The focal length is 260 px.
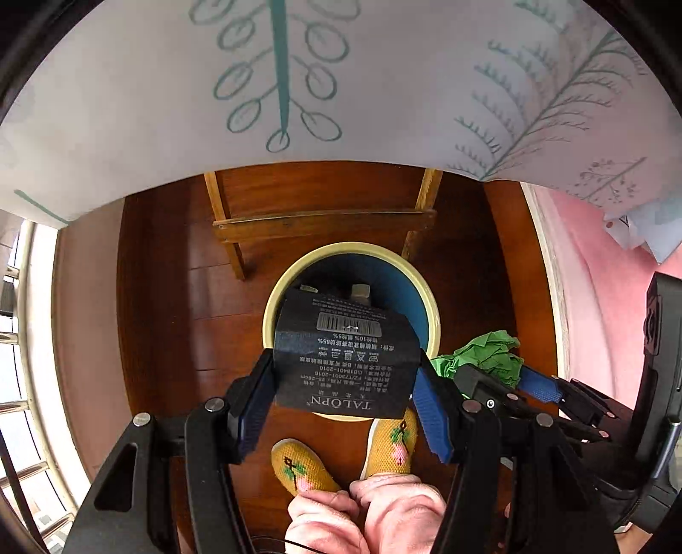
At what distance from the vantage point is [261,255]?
1.920 ft

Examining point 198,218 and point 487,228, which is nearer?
point 198,218

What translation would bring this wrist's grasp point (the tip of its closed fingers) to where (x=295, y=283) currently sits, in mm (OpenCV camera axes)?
(-62, -42, 231)

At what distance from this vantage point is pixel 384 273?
0.41 meters

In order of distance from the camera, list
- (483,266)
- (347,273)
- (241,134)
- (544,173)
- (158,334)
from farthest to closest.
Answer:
(483,266)
(158,334)
(347,273)
(544,173)
(241,134)

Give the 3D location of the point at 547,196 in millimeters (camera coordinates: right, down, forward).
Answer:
(360, -159, 325)

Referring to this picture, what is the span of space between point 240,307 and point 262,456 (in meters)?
0.36

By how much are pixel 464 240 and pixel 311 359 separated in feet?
2.22

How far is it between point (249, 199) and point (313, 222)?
0.873 feet

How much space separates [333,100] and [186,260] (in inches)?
24.48

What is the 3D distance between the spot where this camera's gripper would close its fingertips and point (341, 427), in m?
0.50

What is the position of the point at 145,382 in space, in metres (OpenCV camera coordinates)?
(-0.476, 0.231, 0.481)

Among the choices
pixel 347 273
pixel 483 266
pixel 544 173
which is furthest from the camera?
pixel 483 266

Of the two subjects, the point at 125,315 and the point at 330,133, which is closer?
the point at 330,133

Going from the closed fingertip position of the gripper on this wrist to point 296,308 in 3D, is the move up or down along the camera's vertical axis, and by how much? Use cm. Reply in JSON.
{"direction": "up", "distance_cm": 2.6}

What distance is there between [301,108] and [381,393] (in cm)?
10.8

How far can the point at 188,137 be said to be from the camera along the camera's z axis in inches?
2.50

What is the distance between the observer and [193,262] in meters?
0.56

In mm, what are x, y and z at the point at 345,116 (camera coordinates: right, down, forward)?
(2, -53, 68)

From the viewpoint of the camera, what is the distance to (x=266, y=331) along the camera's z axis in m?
0.33

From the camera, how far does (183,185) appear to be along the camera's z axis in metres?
0.59

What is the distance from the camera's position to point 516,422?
0.06 metres

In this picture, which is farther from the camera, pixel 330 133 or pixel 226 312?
pixel 226 312

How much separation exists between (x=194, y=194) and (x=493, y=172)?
0.70 m

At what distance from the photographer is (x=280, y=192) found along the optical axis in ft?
2.04

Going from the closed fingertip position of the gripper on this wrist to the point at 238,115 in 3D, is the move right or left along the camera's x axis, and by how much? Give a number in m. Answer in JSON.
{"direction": "left", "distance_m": 0.029}

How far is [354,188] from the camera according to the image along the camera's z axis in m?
0.65
